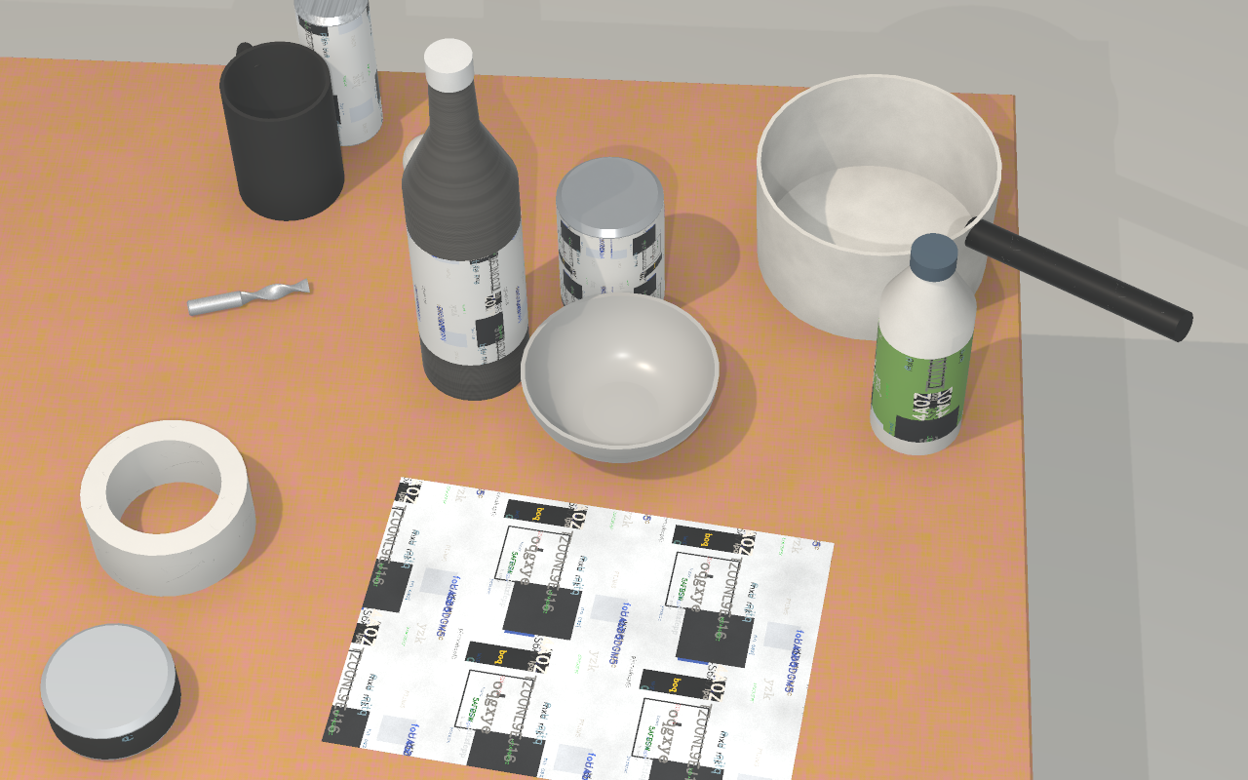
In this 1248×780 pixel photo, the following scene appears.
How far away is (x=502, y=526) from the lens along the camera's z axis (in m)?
1.85

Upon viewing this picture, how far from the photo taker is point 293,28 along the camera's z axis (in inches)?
123.69

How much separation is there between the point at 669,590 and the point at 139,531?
0.35m

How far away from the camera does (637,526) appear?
6.080 ft

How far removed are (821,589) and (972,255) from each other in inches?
10.55

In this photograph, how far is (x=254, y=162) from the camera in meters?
1.98

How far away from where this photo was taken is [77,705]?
5.692ft

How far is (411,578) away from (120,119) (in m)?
0.48

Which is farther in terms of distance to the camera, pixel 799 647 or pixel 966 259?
pixel 966 259

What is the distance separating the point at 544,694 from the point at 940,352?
338 mm

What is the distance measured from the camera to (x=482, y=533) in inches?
72.91

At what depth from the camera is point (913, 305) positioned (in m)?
1.78

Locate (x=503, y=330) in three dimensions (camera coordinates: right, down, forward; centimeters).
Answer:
(-8.1, -4.1, 187.0)

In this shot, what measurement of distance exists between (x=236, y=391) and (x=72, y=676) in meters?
0.27

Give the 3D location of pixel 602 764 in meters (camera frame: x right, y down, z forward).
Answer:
(-0.014, 0.236, 1.743)

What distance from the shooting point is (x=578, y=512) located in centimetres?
186.1

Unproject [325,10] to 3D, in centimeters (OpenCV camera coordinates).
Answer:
(-21.2, -27.0, 196.6)

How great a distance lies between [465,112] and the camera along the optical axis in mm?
1727

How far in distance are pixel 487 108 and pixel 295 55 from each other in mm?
168

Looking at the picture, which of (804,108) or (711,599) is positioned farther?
(804,108)
